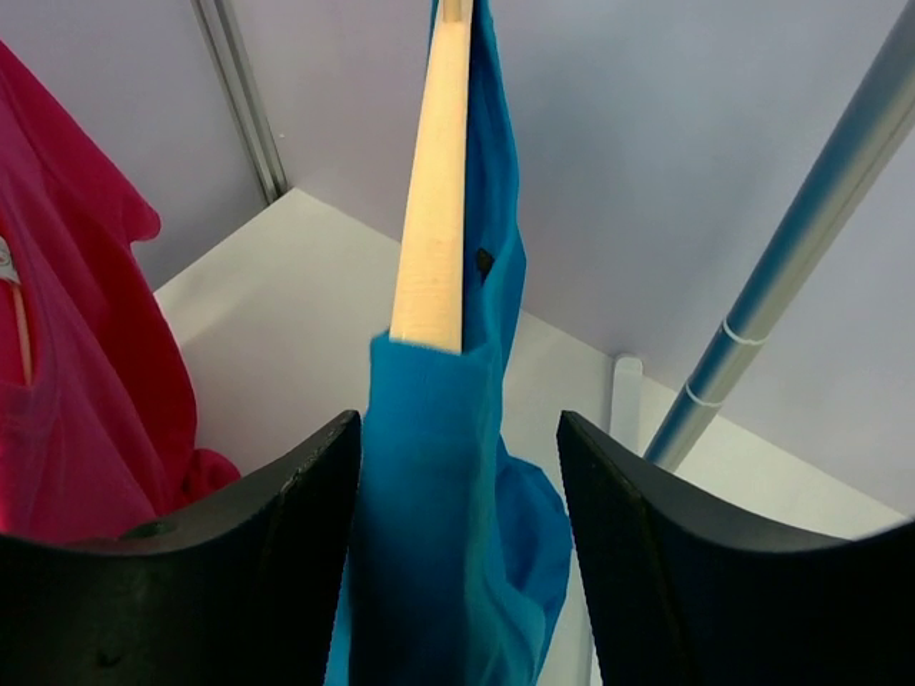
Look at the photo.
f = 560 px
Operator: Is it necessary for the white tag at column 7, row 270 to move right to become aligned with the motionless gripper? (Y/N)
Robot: Y
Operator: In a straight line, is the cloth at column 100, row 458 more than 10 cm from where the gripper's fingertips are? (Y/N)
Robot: Y
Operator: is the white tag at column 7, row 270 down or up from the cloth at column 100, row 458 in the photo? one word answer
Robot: up
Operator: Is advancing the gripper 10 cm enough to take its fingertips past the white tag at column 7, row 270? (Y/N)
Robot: N
